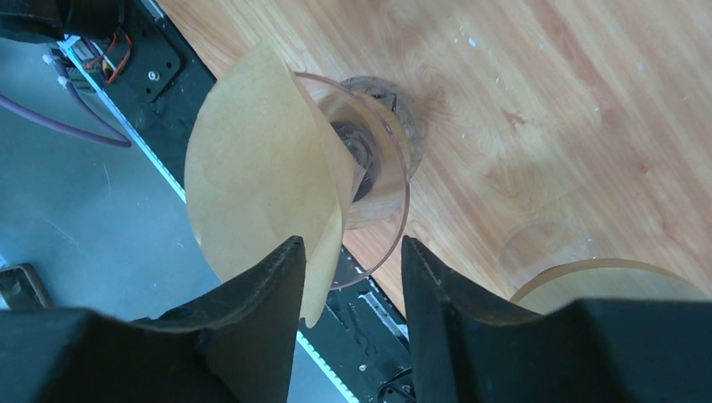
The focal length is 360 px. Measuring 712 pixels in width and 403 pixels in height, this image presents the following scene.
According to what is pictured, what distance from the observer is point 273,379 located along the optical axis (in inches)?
3.67

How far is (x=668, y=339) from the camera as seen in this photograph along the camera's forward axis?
0.104ft

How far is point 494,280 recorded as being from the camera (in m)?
0.358

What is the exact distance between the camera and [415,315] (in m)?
0.108

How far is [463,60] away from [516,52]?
43 millimetres

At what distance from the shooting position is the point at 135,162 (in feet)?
1.397

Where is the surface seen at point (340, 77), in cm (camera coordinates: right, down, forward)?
(-1.1, -11.5, 33.9)

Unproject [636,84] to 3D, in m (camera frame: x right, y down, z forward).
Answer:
(0.224, -0.091, 0.281)

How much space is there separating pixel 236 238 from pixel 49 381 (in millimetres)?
146

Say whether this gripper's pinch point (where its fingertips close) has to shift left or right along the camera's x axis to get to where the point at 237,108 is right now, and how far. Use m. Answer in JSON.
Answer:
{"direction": "left", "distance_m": 0.043}

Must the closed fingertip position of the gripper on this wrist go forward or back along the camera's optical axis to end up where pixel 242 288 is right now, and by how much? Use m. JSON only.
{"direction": "back", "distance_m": 0.060}

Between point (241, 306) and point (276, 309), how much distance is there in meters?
0.022

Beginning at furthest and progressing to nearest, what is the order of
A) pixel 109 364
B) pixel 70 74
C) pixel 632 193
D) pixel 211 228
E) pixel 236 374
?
pixel 70 74 > pixel 632 193 > pixel 211 228 > pixel 236 374 > pixel 109 364

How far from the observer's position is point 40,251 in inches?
20.48

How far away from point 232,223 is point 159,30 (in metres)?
0.303

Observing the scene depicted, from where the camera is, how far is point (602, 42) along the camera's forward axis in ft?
0.915

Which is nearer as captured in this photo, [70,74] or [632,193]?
[632,193]

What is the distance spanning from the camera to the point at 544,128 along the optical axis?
30.7 centimetres

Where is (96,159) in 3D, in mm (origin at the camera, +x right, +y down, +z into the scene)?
(-319, -50, 444)

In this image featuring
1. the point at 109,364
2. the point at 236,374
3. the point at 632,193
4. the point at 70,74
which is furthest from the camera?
the point at 70,74

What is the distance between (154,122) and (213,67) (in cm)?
9.8

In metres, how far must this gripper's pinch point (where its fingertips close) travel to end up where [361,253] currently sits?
0.242

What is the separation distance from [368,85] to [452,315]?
0.296 meters

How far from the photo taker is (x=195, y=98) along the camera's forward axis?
0.382 meters

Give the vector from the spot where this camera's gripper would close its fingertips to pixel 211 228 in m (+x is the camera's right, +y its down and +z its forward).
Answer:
(-0.062, -0.004, 0.023)

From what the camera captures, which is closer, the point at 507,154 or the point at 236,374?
the point at 236,374
